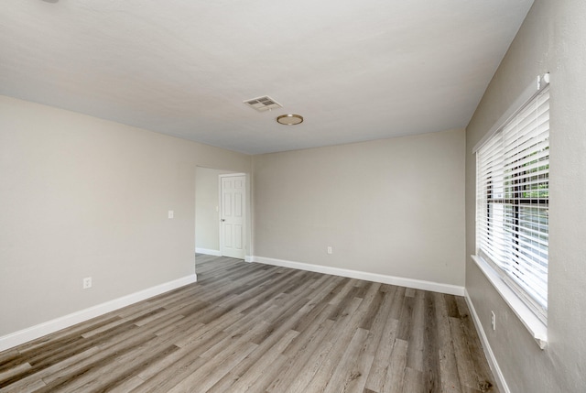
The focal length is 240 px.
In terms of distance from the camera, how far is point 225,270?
4.85 meters

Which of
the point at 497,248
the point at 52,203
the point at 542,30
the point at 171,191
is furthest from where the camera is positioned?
the point at 171,191

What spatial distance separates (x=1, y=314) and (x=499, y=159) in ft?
15.6

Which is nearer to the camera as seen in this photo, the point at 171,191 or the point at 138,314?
the point at 138,314

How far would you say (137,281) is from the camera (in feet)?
11.1

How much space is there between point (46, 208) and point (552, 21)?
13.8 ft

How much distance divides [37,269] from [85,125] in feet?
5.51

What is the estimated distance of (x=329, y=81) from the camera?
6.84 ft

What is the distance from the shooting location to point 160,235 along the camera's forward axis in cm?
370

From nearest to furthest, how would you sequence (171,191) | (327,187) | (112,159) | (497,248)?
(497,248)
(112,159)
(171,191)
(327,187)

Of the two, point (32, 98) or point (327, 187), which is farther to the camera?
point (327, 187)

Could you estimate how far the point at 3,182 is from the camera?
2.32 metres

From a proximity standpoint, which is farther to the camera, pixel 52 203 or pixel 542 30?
pixel 52 203

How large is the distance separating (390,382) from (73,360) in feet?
9.00

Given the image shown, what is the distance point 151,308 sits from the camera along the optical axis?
3.18 m

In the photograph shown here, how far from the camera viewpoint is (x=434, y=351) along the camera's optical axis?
2.27m

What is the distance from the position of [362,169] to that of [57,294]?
4434 millimetres

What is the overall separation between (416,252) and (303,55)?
342cm

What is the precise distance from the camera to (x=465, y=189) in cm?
344

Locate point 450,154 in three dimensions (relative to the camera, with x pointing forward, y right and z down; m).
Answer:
(3.60, 2.34, -0.63)

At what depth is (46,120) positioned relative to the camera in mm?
2594

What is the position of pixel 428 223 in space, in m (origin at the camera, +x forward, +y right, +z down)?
(3.75, 2.11, 0.41)

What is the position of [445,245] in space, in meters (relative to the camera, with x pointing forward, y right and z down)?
(3.64, 2.30, 0.75)
